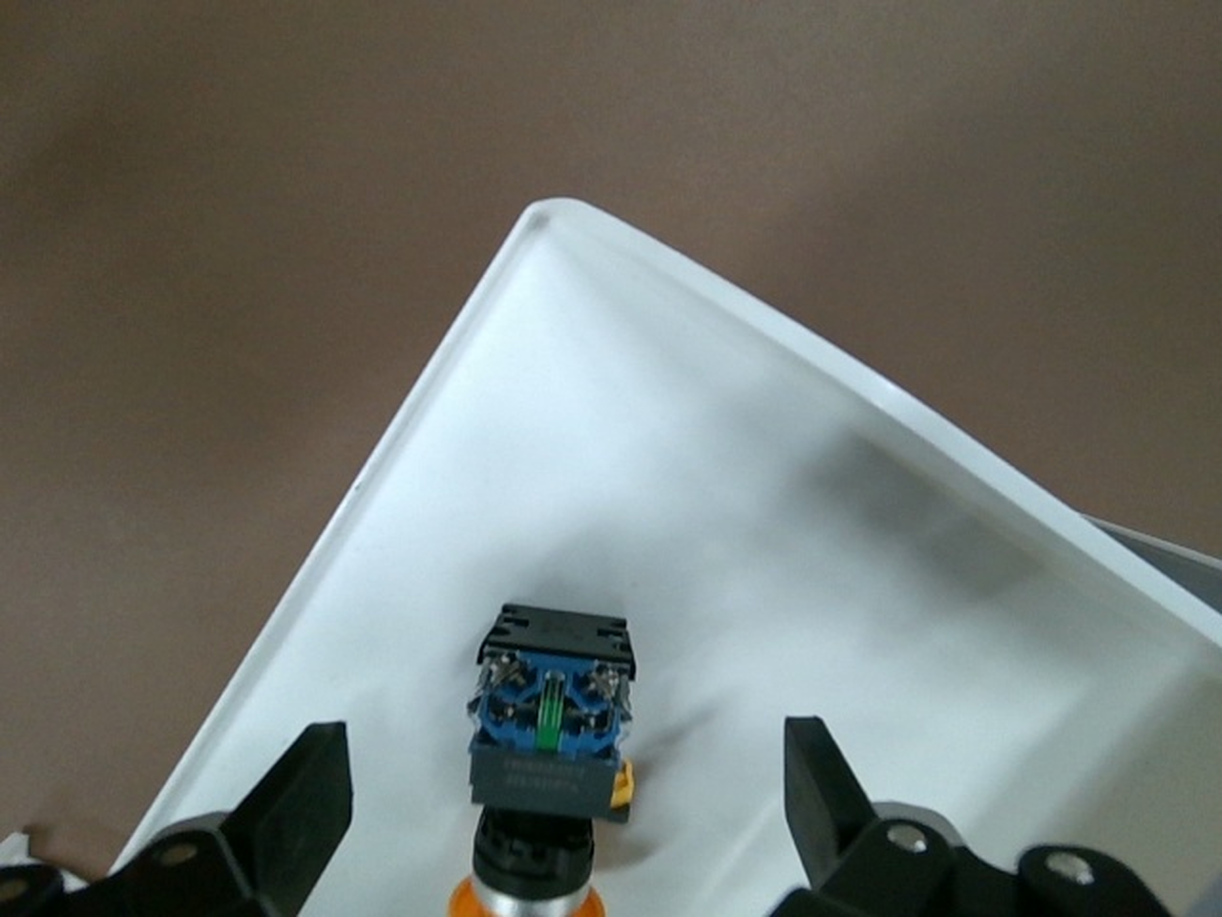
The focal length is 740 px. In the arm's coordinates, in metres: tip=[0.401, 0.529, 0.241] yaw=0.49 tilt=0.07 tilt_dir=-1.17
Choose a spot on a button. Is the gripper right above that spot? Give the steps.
Button: at (558, 774)
Spot straight below the gripper: (567, 730)
Offset right in the image ≈ -0.002 m
Offset up in the image ≈ -0.009 m
Image right, in the arm's axes = (cos(yaw), sin(yaw)) = (cos(0.49), sin(0.49)) = (0.882, 0.471)
Image up, in the arm's axes = (-sin(yaw), cos(yaw)) = (-0.471, 0.882)
Move = offset right × image right + offset up × image up = -0.002 × (0.882, 0.471) + (-0.009) × (-0.471, 0.882) = (0.002, -0.009) m
Goal = tip + move = (0.401, 0.529) + (0.002, -0.009) = (0.403, 0.520) m
Length of the move = √(0.002² + (-0.009)²) = 0.009 m
Lined up (within 0.02 m)? 0.009 < 0.02, so yes
